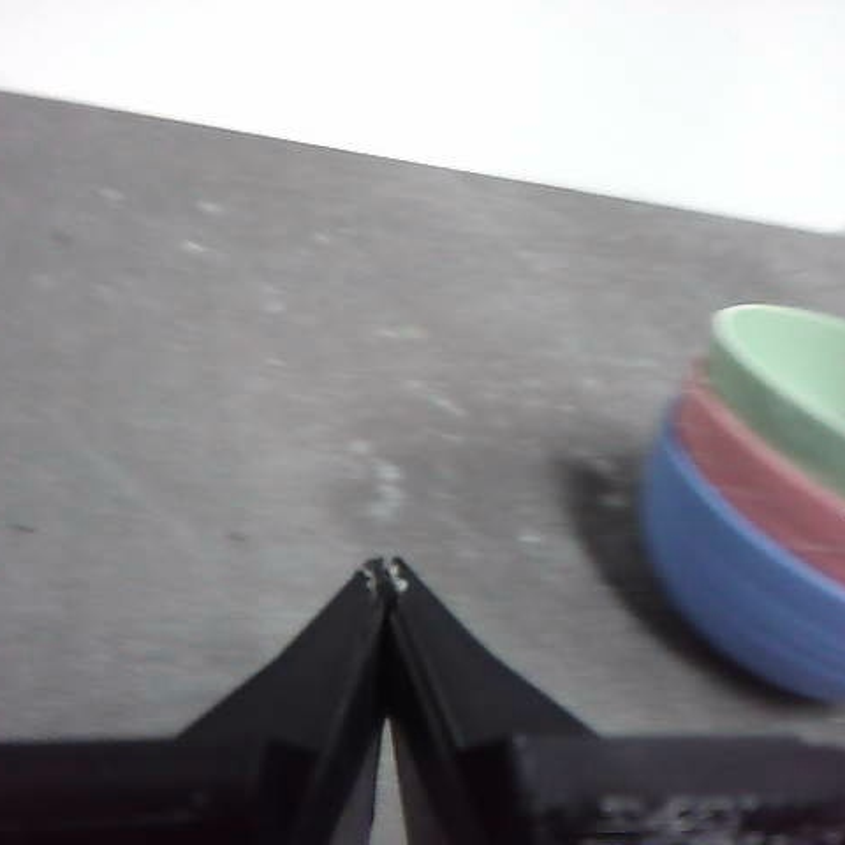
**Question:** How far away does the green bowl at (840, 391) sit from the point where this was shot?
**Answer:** around 35.4 cm

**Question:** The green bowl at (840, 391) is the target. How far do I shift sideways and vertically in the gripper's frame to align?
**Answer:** right by 20.1 cm / down by 3.9 cm

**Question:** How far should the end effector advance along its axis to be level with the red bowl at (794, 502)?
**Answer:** around 11.2 cm

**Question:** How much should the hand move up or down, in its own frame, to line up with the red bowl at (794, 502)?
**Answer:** down by 4.0 cm

